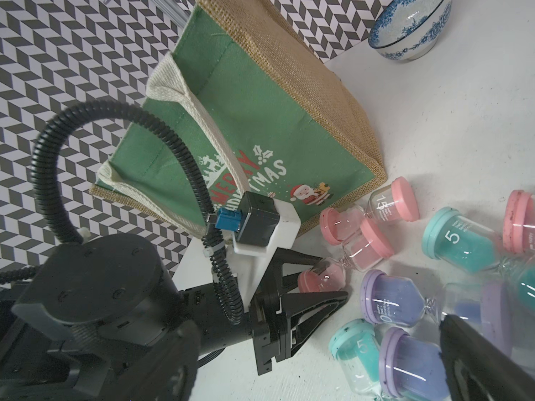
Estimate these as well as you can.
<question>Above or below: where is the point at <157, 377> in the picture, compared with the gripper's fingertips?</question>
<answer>below</answer>
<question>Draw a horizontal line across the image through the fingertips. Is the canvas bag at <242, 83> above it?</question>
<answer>yes</answer>
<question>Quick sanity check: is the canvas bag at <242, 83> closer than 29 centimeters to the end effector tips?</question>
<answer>yes</answer>
